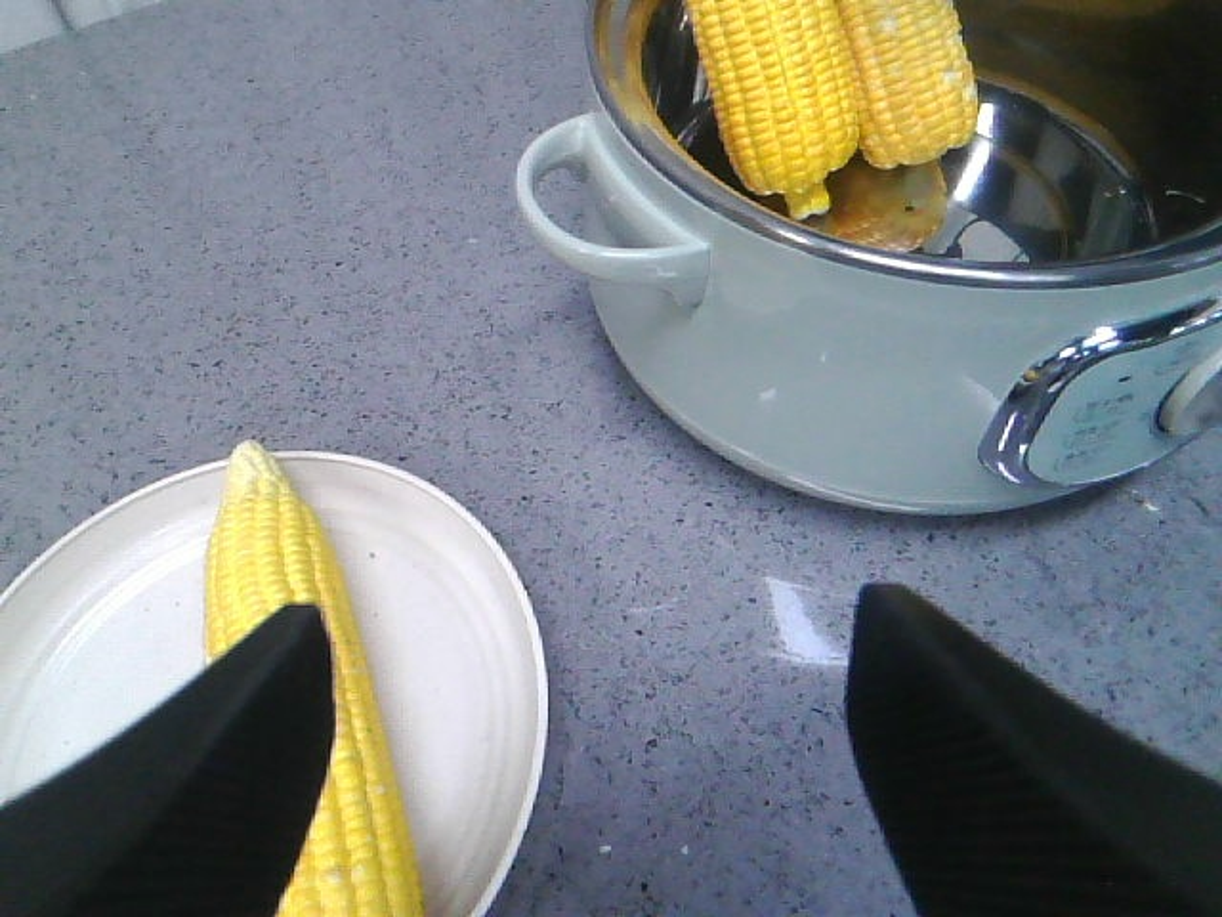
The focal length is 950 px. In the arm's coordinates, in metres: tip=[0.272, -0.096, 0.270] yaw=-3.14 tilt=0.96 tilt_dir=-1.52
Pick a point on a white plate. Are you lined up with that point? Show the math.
White plate: pixel (104, 619)
Spot straight below the gripper: (616, 888)
Offset right in the picture ≈ -0.179 m
Offset up in the picture ≈ 0.085 m
Picture right, in the arm's axes = (cos(yaw), sin(yaw)) = (cos(-3.14), sin(-3.14)) = (-1.000, -0.002)
Picture up, in the arm's axes = (-sin(yaw), cos(yaw)) = (0.002, -1.000)
Move = offset right * picture right + offset up * picture up = -0.179 * (-1.000, -0.002) + 0.085 * (0.002, -1.000) = (0.179, -0.085) m
New position = tip + move = (0.272, -0.096) + (0.179, -0.085) = (0.451, -0.181) m
Length of the move = sqrt(0.179^2 + (-0.085)^2) = 0.198 m
Lined up (within 0.02 m)? 0.198 >= 0.02, so no
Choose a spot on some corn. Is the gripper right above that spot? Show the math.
Corn: pixel (774, 56)
Spot straight below the gripper: (616, 888)
Offset right in the picture ≈ 0.060 m
Offset up in the picture ≈ 0.246 m
Picture right, in the arm's axes = (cos(yaw), sin(yaw)) = (cos(-3.14), sin(-3.14)) = (-1.000, -0.002)
Picture up, in the arm's axes = (-sin(yaw), cos(yaw)) = (0.002, -1.000)
Move = offset right * picture right + offset up * picture up = 0.060 * (-1.000, -0.002) + 0.246 * (0.002, -1.000) = (-0.060, -0.246) m
New position = tip + move = (0.272, -0.096) + (-0.060, -0.246) = (0.212, -0.342) m
Length of the move = sqrt((-0.060)^2 + (-0.246)^2) = 0.253 m
Lined up (within 0.02 m)? 0.253 >= 0.02, so no
